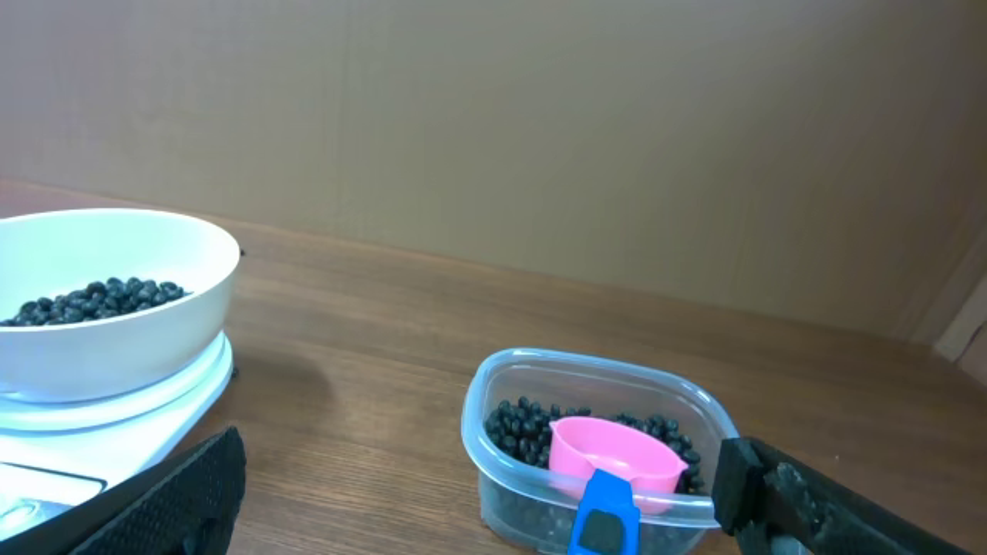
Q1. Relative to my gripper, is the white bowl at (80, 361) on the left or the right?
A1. left

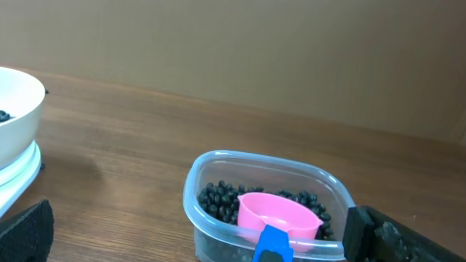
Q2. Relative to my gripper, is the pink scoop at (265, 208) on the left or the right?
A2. right

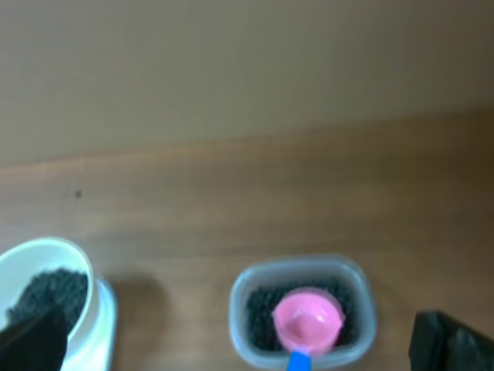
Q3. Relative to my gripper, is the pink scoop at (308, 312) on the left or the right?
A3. right

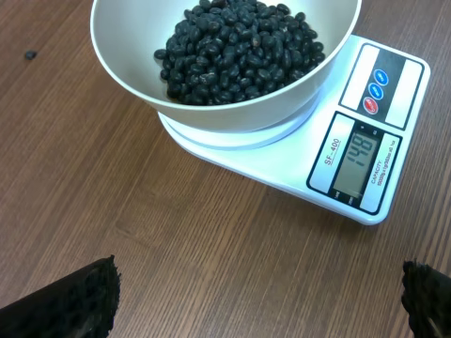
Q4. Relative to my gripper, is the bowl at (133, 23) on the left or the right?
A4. left

